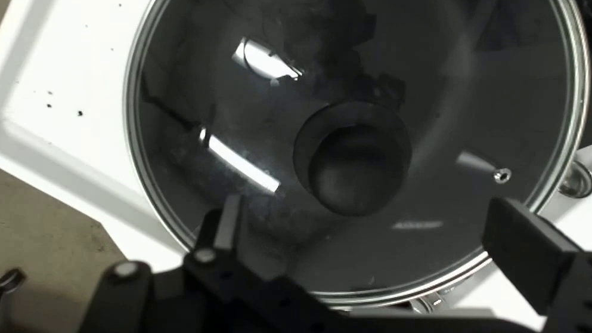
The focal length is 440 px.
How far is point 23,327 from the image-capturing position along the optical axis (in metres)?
1.53

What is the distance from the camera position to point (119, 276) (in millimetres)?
102

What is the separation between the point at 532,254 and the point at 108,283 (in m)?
0.12

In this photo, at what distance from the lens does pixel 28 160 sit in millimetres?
361

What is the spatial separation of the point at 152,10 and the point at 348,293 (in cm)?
21.3

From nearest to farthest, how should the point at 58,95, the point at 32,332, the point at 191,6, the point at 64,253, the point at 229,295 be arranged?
the point at 229,295
the point at 191,6
the point at 58,95
the point at 64,253
the point at 32,332

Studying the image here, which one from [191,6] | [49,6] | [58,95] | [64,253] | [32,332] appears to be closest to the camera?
[191,6]

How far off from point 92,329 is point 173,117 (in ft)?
0.77

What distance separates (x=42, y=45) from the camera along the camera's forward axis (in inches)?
13.01

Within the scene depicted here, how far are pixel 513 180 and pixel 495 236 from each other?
0.13m

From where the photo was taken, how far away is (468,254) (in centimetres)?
27.9

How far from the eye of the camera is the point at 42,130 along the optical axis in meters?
0.36

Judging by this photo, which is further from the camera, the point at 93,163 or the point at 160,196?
the point at 93,163

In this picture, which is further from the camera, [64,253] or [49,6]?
[64,253]

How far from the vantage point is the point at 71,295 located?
1.48 m

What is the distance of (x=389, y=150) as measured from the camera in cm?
19.3

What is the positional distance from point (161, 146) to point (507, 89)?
8.77 inches

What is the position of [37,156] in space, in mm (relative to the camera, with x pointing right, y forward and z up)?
(-221, 367, 8)

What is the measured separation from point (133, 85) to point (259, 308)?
0.18 meters

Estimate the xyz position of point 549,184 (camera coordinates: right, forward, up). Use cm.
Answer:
(14.1, 24.7, -1.0)

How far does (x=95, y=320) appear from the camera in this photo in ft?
0.29

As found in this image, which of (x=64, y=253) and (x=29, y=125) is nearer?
(x=29, y=125)

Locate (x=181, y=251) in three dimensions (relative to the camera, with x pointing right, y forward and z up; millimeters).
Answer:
(-106, 404, -79)
